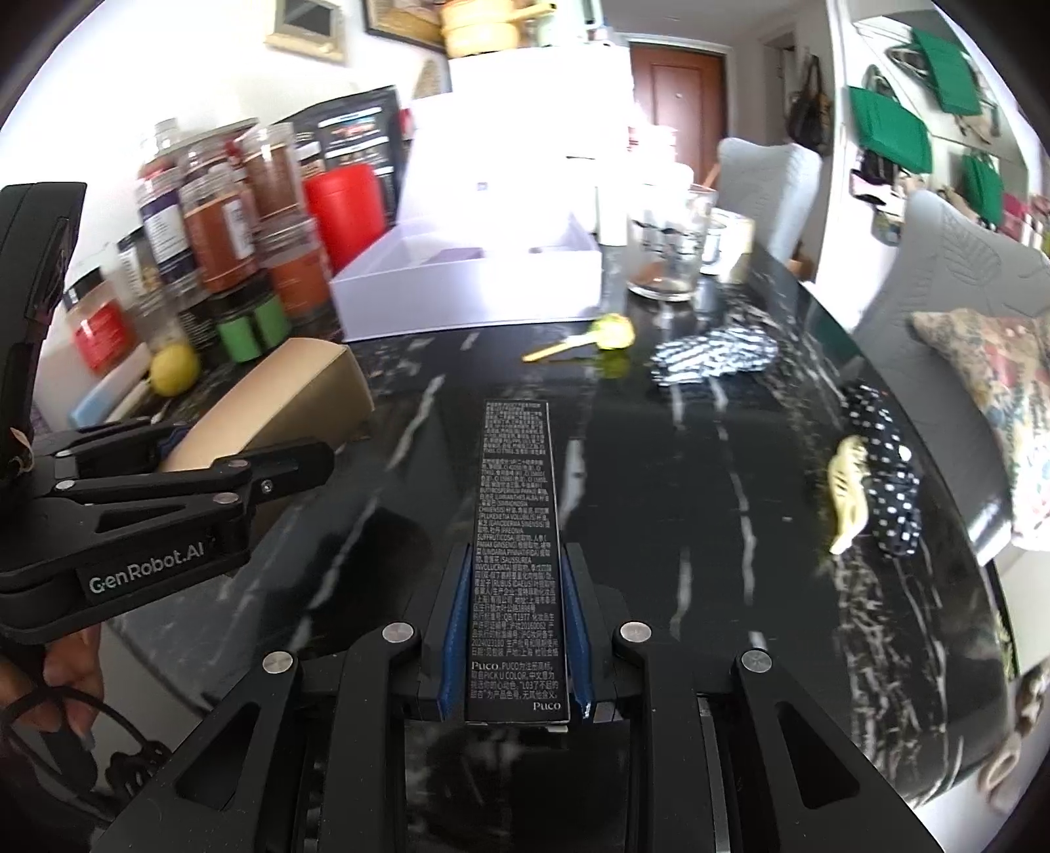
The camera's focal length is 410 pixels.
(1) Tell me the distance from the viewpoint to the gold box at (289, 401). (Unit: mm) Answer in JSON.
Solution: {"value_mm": 133}
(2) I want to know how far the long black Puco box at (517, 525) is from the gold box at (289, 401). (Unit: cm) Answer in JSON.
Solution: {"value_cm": 9.5}
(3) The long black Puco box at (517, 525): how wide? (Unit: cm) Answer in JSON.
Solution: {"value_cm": 2.5}
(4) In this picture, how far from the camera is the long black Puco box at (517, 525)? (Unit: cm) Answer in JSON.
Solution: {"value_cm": 11.9}
